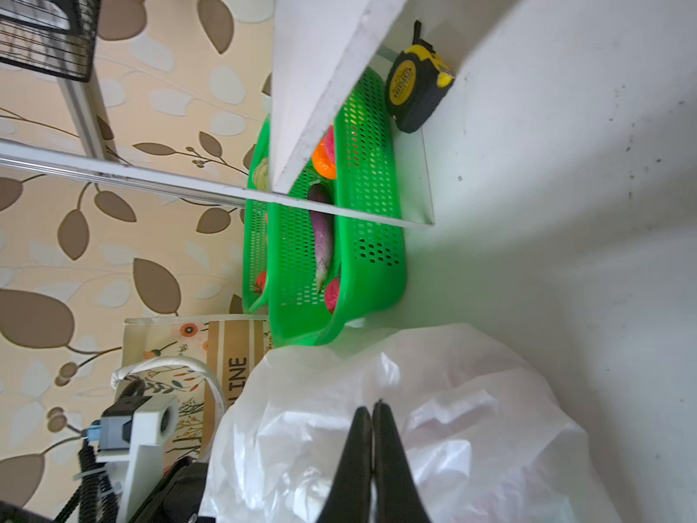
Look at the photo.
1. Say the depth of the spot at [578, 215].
0.174 m
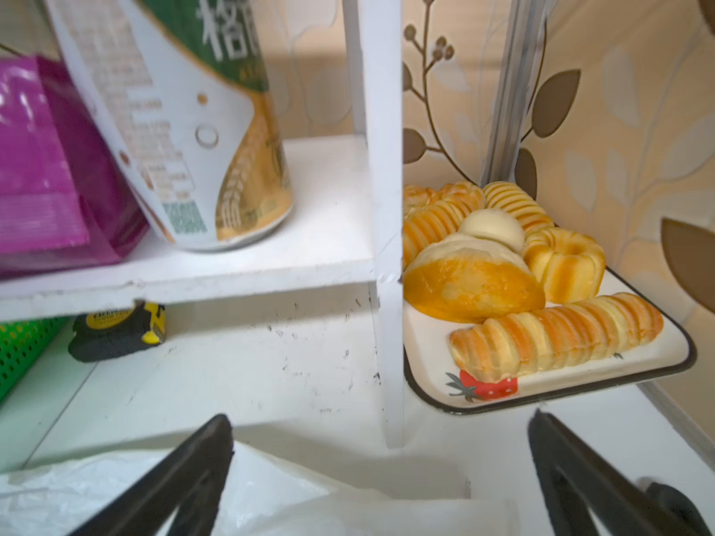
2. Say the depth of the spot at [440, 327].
0.304 m
